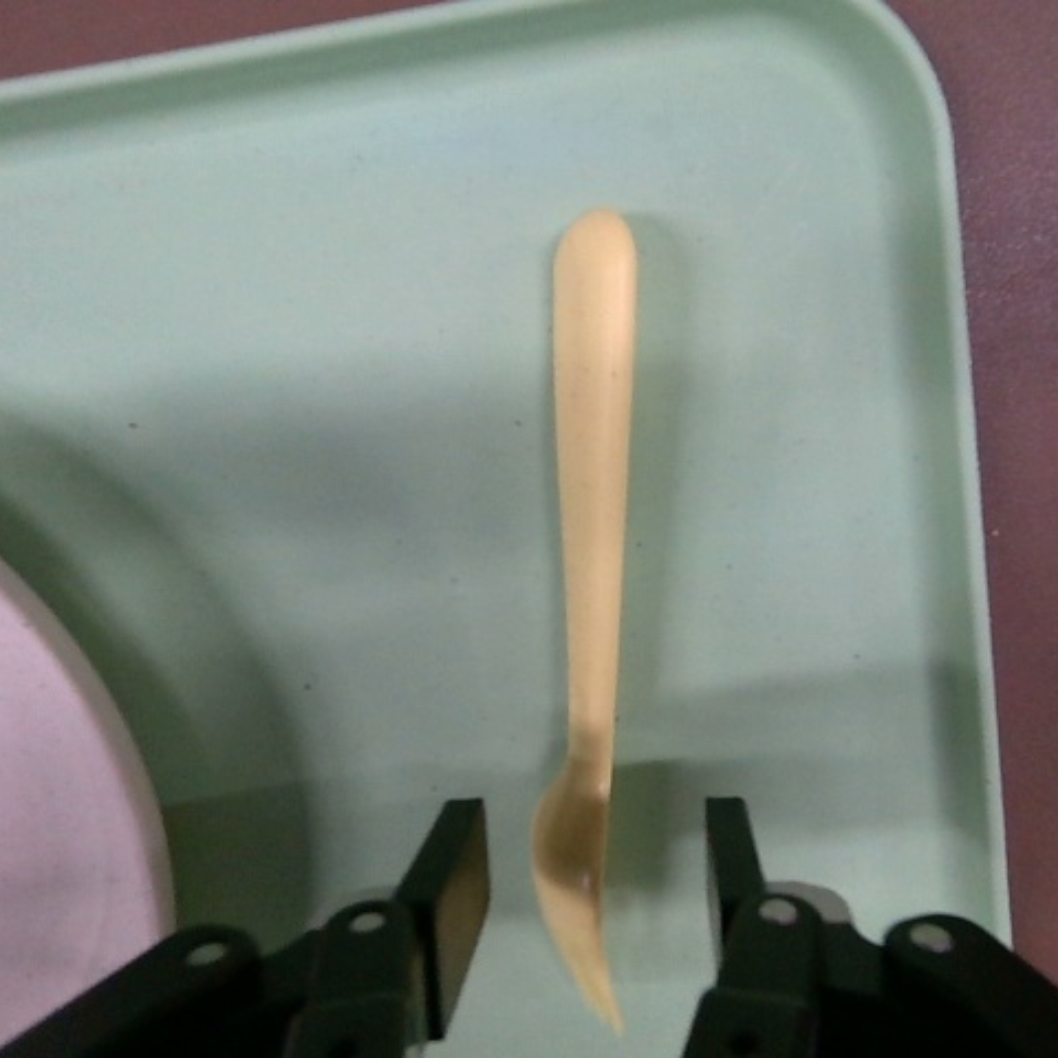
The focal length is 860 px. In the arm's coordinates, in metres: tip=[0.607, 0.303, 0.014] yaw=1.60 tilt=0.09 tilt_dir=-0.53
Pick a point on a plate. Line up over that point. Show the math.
Plate: pixel (56, 880)
Going straight down, the gripper lands at: (595, 843)
Gap right in the image ≈ -0.113 m
Gap up in the image ≈ -0.015 m
Image right, in the arm's axes = (cos(yaw), sin(yaw)) = (cos(1.60), sin(1.60)) = (-0.029, 1.000)
Image up, in the arm's axes = (-sin(yaw), cos(yaw)) = (-1.000, -0.029)
Move = gap right · image right + gap up · image up = -0.113 · (-0.029, 1.000) + (-0.015) · (-1.000, -0.029) = (0.018, -0.113) m
New position = tip + move = (0.607, 0.303) + (0.018, -0.113) = (0.625, 0.190) m
Distance to move = √(0.018² + (-0.113)²) = 0.114 m
Lined up before the move (within 0.02 m)? 0.114 ≥ 0.02, so no
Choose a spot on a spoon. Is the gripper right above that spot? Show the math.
Spoon: pixel (594, 265)
Going straight down, the gripper lands at: (595, 843)
Gap right in the image ≈ 0.002 m
Gap up in the image ≈ 0.106 m
Image right, in the arm's axes = (cos(yaw), sin(yaw)) = (cos(1.60), sin(1.60)) = (-0.029, 1.000)
Image up, in the arm's axes = (-sin(yaw), cos(yaw)) = (-1.000, -0.029)
Move = gap right · image right + gap up · image up = 0.002 · (-0.029, 1.000) + 0.106 · (-1.000, -0.029) = (-0.106, -0.001) m
New position = tip + move = (0.607, 0.303) + (-0.106, -0.001) = (0.501, 0.302) m
Distance to move = √((-0.106)² + (-0.001)²) = 0.106 m
Lined up (within 0.02 m)? 0.106 ≥ 0.02, so no
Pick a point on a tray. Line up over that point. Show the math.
Tray: pixel (245, 413)
Going straight down, the gripper lands at: (595, 843)
Gap right in the image ≈ -0.066 m
Gap up in the image ≈ 0.082 m
Image right, in the arm's axes = (cos(yaw), sin(yaw)) = (cos(1.60), sin(1.60)) = (-0.029, 1.000)
Image up, in the arm's axes = (-sin(yaw), cos(yaw)) = (-1.000, -0.029)
Move = gap right · image right + gap up · image up = -0.066 · (-0.029, 1.000) + 0.082 · (-1.000, -0.029) = (-0.080, -0.068) m
New position = tip + move = (0.607, 0.303) + (-0.080, -0.068) = (0.527, 0.235) m
Distance to move = √((-0.080)² + (-0.068)²) = 0.105 m
Lined up before the move (within 0.02 m)? 0.105 ≥ 0.02, so no
